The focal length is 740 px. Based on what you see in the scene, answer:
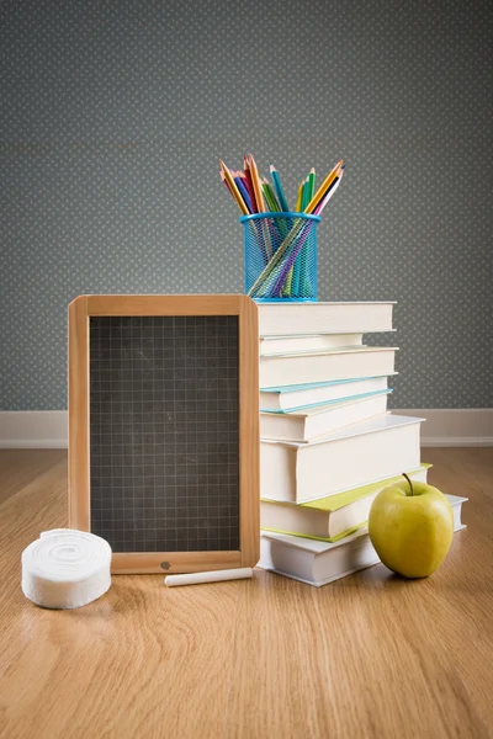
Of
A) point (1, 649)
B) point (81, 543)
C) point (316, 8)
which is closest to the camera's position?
point (1, 649)

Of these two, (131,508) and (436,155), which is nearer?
(131,508)

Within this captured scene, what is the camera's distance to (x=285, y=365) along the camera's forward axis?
1102 mm

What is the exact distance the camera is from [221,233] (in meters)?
2.35

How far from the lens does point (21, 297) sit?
93.3 inches

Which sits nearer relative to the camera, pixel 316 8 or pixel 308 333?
pixel 308 333

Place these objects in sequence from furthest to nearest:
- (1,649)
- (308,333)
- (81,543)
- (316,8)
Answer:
(316,8) → (308,333) → (81,543) → (1,649)

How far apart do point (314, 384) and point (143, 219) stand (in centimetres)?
138

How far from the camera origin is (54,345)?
2.38 m

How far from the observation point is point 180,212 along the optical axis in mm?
2344

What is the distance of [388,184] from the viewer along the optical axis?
235 centimetres

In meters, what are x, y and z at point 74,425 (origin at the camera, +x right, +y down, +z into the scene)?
(-0.24, 0.08, 1.03)

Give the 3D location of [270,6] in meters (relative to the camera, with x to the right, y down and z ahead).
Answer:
(0.08, -1.14, 2.32)

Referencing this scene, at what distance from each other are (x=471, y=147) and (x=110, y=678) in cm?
207

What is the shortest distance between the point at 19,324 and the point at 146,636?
5.59 feet

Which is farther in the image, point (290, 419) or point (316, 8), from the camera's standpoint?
point (316, 8)

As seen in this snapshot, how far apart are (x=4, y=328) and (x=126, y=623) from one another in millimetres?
1677

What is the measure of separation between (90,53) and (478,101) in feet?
4.02

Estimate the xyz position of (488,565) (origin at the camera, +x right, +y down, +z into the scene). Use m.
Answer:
(0.36, 0.29, 1.10)

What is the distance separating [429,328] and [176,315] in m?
1.50

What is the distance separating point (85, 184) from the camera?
2342 millimetres

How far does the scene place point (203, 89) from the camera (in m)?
2.33

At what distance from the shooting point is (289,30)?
7.62 ft
